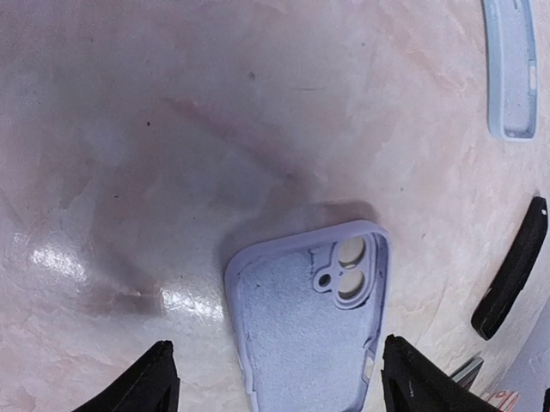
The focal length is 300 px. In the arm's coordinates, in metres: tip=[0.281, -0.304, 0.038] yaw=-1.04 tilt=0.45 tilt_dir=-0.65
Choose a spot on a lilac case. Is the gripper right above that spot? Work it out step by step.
Lilac case: pixel (308, 338)
Spot straight below the gripper: (247, 309)
Offset right in the image: about 0.030 m
Offset up in the image: about -0.028 m
Image right, in the arm's axes = (cos(yaw), sin(yaw)) = (cos(-1.04), sin(-1.04)) = (0.506, -0.862)
Image up, in the arm's axes = (-sin(yaw), cos(yaw)) = (0.862, 0.506)
Move = offset right * image right + offset up * image up = 0.030 * (0.506, -0.862) + (-0.028) * (0.862, 0.506) = (-0.009, -0.040) m
New position = tip + move = (0.281, -0.304) + (-0.009, -0.040) = (0.272, -0.344) m
Distance to move = sqrt((-0.009)^2 + (-0.040)^2) = 0.041 m
Lined up (within 0.02 m)? 0.041 >= 0.02, so no
